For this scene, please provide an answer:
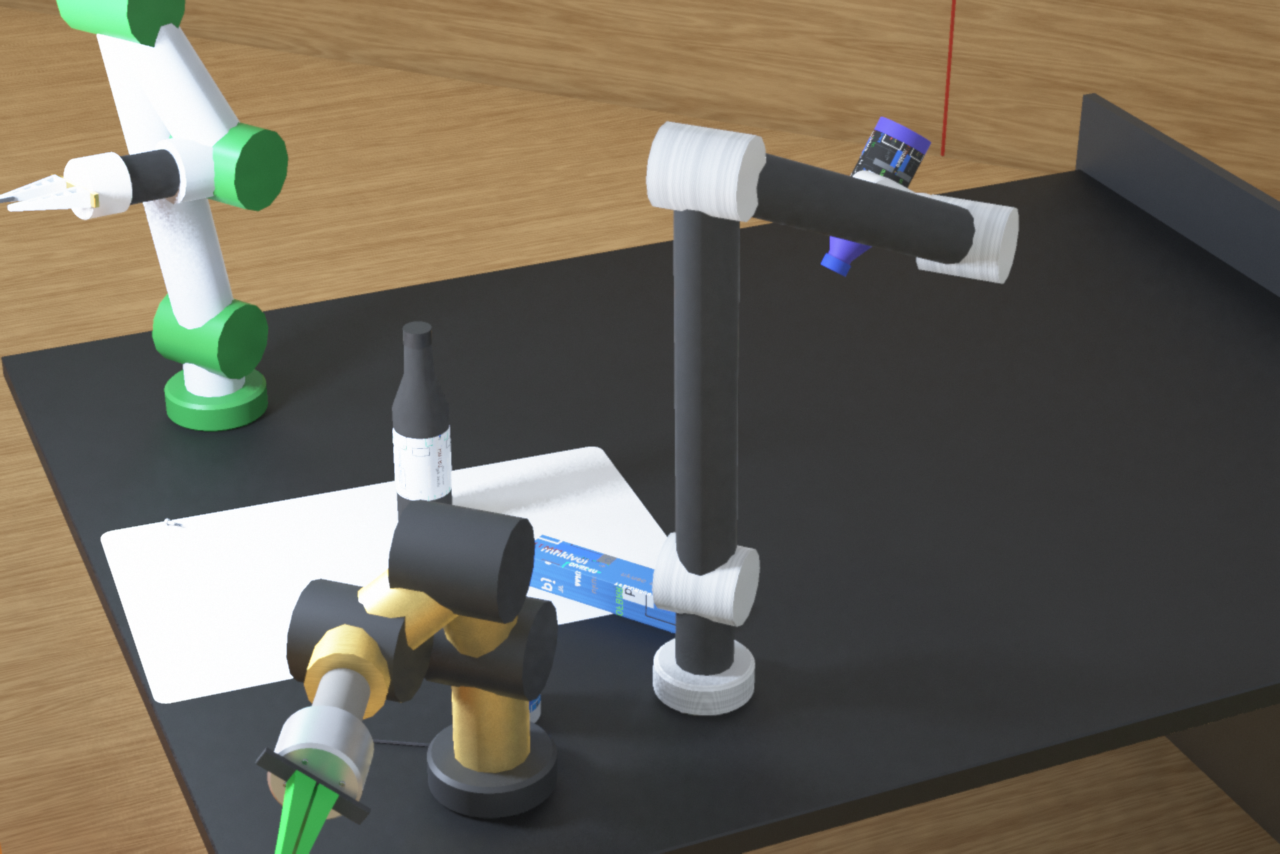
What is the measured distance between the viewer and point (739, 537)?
8.223ft

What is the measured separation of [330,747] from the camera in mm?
1792

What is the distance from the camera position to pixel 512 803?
207.3cm

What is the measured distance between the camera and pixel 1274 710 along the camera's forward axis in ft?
10.591

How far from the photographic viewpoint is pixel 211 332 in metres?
2.648

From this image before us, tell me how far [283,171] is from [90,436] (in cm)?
41.4

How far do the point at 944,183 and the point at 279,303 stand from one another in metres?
1.585

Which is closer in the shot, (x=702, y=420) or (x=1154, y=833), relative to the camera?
(x=702, y=420)

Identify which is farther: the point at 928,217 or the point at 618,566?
the point at 618,566

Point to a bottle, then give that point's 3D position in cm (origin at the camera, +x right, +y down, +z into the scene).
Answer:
(421, 425), at (-22.9, -0.2, 244.6)

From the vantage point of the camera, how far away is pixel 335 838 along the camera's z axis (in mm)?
2055

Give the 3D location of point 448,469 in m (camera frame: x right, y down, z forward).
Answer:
(-0.205, 0.045, 2.494)

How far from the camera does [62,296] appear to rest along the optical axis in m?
4.810

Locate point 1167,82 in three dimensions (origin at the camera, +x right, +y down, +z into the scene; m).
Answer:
(1.180, -0.770, 5.216)

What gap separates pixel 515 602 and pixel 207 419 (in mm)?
851

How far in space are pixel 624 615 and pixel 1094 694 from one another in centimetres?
47.3

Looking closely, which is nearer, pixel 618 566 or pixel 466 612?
pixel 466 612

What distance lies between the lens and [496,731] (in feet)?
6.764
